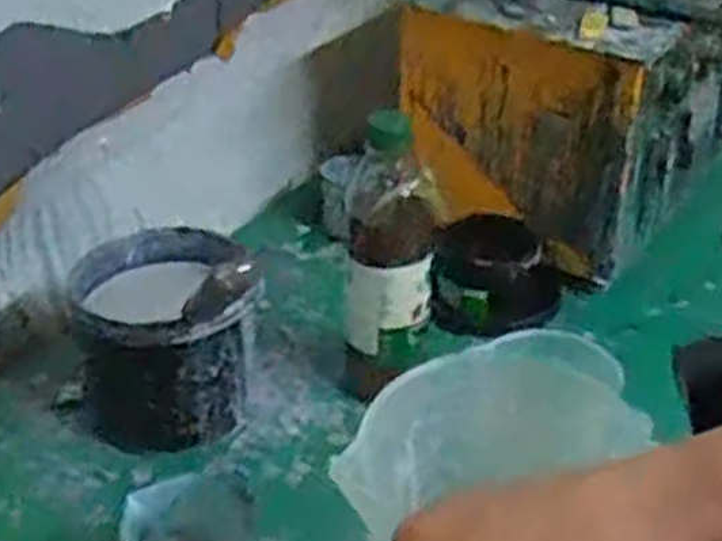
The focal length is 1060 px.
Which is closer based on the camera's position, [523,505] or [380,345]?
[523,505]

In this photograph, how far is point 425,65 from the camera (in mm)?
947

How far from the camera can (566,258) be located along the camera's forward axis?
3.185 ft

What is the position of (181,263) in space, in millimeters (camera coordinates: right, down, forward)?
(-130, -5, 803)

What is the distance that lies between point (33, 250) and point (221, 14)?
0.27 meters

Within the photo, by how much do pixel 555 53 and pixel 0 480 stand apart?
533 millimetres

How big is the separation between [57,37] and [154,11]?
0.10 m

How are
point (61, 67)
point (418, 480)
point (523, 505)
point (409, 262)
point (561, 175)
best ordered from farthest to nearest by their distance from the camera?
point (561, 175)
point (61, 67)
point (409, 262)
point (418, 480)
point (523, 505)

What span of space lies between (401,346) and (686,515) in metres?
0.49

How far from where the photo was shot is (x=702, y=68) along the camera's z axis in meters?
0.97

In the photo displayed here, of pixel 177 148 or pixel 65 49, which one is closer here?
pixel 65 49

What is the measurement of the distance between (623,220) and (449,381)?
1.481 ft

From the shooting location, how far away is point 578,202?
943 millimetres

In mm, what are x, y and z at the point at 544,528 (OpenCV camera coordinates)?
(54, 76, 309)

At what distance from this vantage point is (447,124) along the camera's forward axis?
967mm

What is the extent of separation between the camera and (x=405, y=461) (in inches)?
21.60

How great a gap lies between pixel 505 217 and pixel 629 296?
138mm

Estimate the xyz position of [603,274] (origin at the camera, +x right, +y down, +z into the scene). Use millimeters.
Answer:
(225, 4, 968)

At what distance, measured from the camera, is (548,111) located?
0.91m

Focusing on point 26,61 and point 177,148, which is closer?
point 26,61

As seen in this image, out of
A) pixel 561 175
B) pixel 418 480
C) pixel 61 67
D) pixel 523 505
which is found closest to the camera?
pixel 523 505

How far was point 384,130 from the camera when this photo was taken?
28.50 inches

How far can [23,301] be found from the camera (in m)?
0.88
